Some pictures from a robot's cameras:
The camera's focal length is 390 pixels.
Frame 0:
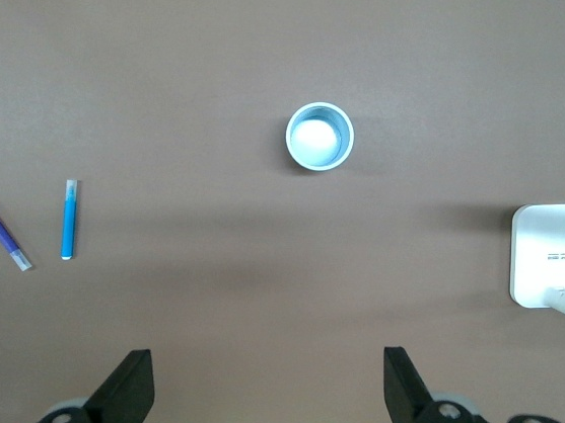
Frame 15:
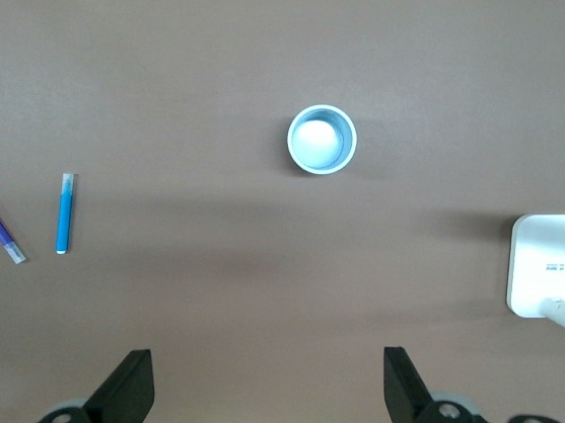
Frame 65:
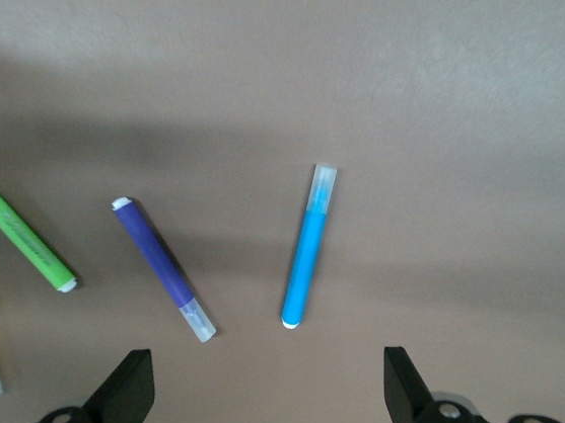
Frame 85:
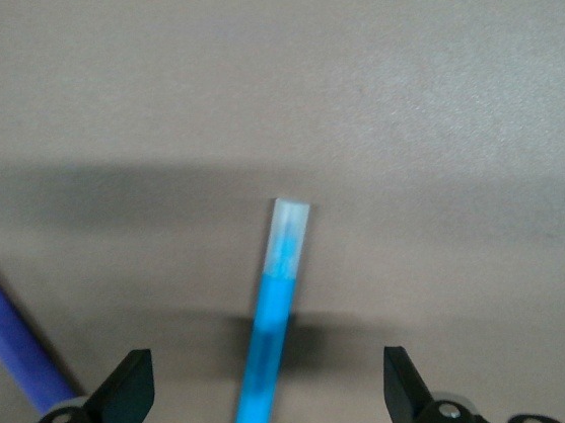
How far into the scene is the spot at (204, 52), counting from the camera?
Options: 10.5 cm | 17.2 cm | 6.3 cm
17.2 cm
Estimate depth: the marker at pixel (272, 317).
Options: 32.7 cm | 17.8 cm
17.8 cm
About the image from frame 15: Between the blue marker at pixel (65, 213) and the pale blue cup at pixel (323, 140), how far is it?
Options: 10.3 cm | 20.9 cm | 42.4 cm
42.4 cm
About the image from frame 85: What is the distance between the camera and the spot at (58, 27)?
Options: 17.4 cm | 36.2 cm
17.4 cm
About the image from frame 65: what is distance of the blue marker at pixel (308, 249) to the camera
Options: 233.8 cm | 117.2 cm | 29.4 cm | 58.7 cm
29.4 cm
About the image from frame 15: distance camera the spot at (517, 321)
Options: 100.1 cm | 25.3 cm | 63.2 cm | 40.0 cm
63.2 cm
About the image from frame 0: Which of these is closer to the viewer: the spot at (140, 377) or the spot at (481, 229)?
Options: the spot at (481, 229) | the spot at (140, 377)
the spot at (140, 377)
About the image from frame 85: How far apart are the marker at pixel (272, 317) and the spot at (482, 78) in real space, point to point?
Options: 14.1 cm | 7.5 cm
14.1 cm
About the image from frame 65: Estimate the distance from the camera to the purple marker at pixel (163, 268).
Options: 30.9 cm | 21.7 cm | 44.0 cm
30.9 cm
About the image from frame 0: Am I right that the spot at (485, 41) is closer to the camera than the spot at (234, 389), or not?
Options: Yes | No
Yes
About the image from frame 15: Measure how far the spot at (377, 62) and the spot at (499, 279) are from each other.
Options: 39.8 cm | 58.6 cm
39.8 cm
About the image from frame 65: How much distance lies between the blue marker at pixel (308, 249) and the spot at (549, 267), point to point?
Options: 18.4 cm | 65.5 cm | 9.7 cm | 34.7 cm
18.4 cm
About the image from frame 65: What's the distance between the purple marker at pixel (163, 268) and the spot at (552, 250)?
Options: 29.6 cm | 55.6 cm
29.6 cm
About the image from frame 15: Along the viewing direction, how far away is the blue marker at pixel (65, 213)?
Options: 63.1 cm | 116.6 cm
63.1 cm
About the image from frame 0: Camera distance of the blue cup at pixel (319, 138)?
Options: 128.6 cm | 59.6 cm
59.6 cm
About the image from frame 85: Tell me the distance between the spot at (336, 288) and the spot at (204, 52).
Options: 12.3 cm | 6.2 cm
12.3 cm
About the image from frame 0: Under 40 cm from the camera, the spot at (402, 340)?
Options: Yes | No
No
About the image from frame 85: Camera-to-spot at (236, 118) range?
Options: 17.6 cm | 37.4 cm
17.6 cm
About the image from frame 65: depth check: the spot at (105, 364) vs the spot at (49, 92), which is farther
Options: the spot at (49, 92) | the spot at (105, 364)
the spot at (105, 364)
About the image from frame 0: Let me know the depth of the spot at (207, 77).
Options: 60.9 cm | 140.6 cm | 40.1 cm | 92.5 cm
60.9 cm
